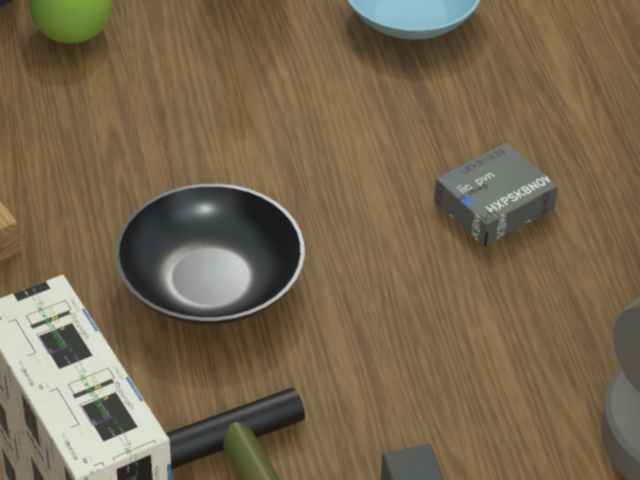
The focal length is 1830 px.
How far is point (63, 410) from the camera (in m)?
1.14
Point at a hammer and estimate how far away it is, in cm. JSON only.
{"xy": [238, 434], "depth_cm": 135.1}
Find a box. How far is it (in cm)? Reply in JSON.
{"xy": [495, 194], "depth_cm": 153.0}
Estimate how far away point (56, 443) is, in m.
1.12
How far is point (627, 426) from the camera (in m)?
1.35
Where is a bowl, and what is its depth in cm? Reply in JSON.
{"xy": [209, 253], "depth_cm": 150.8}
